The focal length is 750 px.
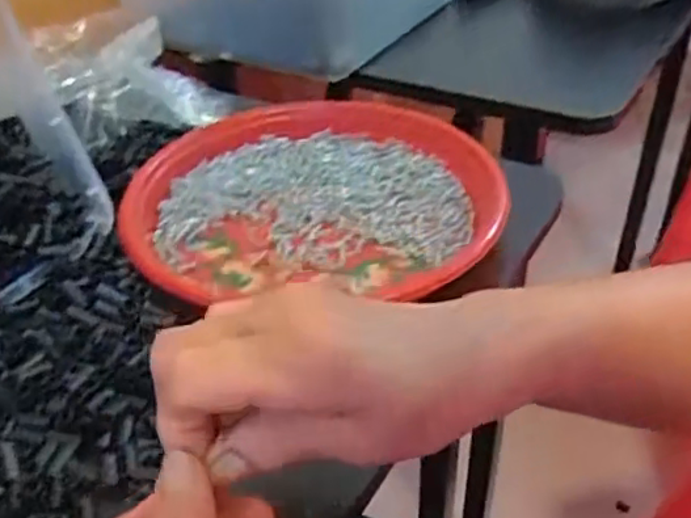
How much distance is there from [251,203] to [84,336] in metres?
0.161

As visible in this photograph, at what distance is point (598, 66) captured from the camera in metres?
1.219

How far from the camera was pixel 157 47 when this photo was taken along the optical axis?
57.2 centimetres

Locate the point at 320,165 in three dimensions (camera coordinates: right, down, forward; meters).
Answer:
(-0.018, -0.065, 0.534)

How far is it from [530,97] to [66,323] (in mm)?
950

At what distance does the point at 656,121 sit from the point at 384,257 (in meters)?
1.135

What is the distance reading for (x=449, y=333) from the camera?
270 millimetres

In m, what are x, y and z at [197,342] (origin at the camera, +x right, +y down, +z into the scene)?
(-0.052, 0.030, 0.263)

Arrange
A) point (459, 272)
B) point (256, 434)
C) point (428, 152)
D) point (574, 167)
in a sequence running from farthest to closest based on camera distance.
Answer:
point (574, 167)
point (428, 152)
point (459, 272)
point (256, 434)

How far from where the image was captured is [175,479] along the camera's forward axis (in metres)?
0.247

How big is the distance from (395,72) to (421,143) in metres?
0.374

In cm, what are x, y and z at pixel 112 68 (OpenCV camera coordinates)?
(-16.5, -13.4, 53.8)

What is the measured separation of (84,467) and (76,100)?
29.7 cm

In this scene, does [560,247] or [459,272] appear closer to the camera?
[459,272]

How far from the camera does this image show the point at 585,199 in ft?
4.798

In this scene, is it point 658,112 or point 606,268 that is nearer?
point 658,112

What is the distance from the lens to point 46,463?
0.338 meters

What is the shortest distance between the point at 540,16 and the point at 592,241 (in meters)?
0.619

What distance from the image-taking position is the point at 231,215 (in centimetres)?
50.3

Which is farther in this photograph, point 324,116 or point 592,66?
point 592,66

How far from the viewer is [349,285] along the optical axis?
17.46 inches

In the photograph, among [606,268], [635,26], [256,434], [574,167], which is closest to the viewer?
[256,434]

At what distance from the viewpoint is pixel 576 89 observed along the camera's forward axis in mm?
1231
